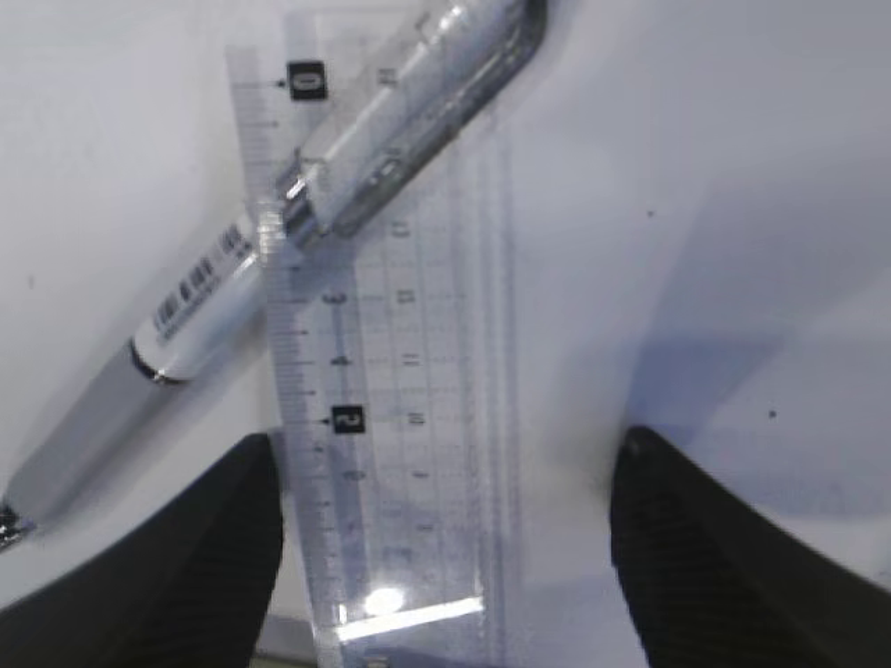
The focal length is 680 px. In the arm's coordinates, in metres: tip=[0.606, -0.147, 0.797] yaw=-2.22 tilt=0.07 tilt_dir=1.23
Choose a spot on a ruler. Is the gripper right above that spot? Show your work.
Ruler: at (391, 326)
Going straight down, the gripper lands at: (441, 450)
Offset right in the image ~ -0.007 m
Offset up in the image ~ 0.026 m
Image right, in the arm's axes = (cos(yaw), sin(yaw)) = (cos(-2.22), sin(-2.22)) = (-0.605, -0.797)
Image up, in the arm's axes = (-sin(yaw), cos(yaw)) = (0.797, -0.605)
Move = offset right * image right + offset up * image up = -0.007 * (-0.605, -0.797) + 0.026 * (0.797, -0.605) = (0.025, -0.010) m
New position = tip + move = (0.606, -0.147) + (0.025, -0.010) = (0.631, -0.157) m
Distance to move = sqrt(0.025**2 + (-0.010)**2) = 0.027 m
Lined up (within 0.02 m)? 0.027 >= 0.02, so no
